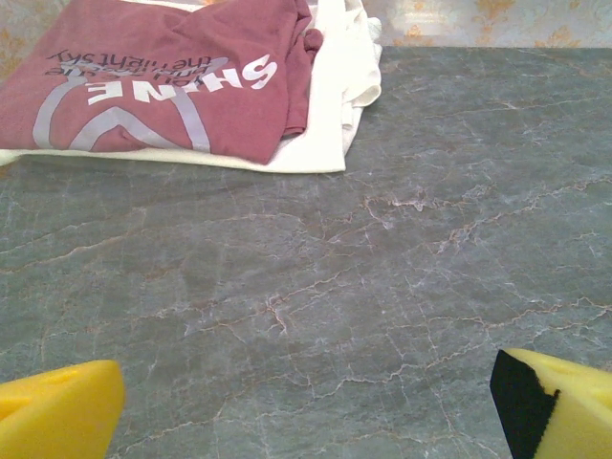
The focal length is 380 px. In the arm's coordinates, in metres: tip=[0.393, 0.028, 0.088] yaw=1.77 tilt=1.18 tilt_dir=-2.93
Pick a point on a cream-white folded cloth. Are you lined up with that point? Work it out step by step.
Cream-white folded cloth: at (330, 105)
Where the gripper would land if lowered straight down: (312, 442)
Offset right in the picture ≈ 0.016 m
Offset up in the picture ≈ 0.214 m
Picture right, in the arm's axes = (cos(yaw), sin(yaw)) = (cos(1.77), sin(1.77)) = (-0.198, 0.980)
Picture up, in the arm's axes = (-sin(yaw), cos(yaw)) = (-0.980, -0.198)
Move = offset right * picture right + offset up * picture up = 0.016 * (-0.198, 0.980) + 0.214 * (-0.980, -0.198) = (-0.213, -0.027) m
Goal = tip + move = (0.393, 0.028) + (-0.213, -0.027) = (0.180, 0.001) m
Distance to move = sqrt((-0.213)^2 + (-0.027)^2) = 0.215 m
Lined up (within 0.02 m)? 0.215 >= 0.02, so no
